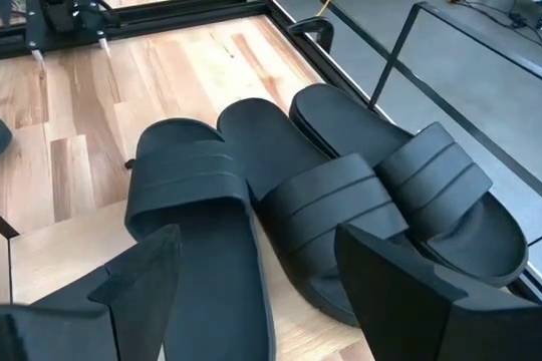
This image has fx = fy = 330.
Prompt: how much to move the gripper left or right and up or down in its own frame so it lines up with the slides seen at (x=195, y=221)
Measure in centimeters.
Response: 4.1 cm left / 7.1 cm down.

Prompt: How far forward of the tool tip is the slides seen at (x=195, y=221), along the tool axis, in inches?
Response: 5.8 in.

